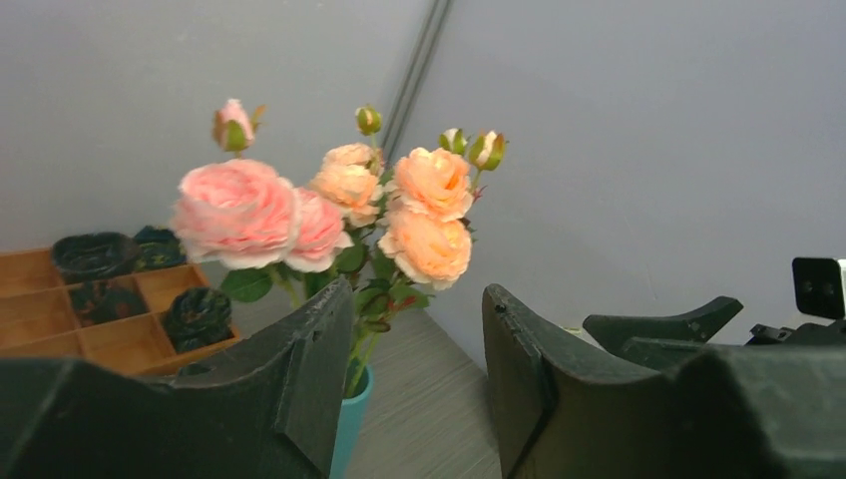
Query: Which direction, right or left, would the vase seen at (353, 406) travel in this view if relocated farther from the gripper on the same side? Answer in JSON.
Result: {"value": "left"}
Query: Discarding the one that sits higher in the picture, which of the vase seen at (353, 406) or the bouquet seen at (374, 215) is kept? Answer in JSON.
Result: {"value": "the vase"}
